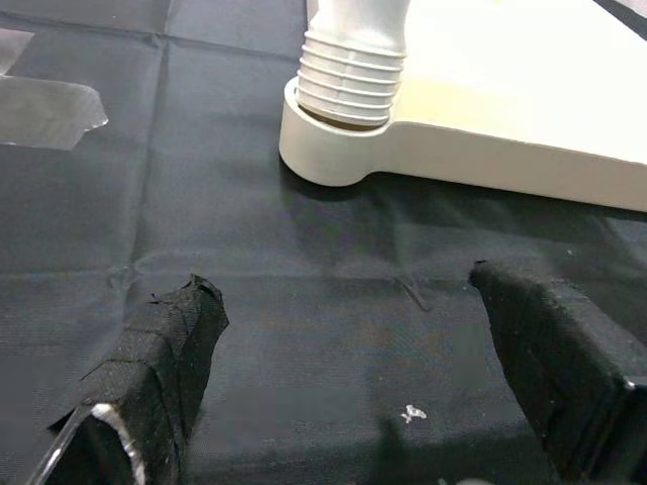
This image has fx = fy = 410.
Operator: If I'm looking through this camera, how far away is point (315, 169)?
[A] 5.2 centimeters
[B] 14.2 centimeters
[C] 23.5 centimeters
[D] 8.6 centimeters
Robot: [C] 23.5 centimeters
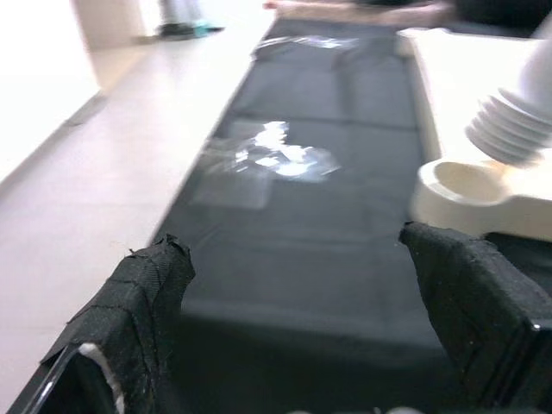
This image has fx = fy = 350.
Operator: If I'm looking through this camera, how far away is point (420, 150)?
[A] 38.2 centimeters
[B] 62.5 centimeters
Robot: [A] 38.2 centimeters
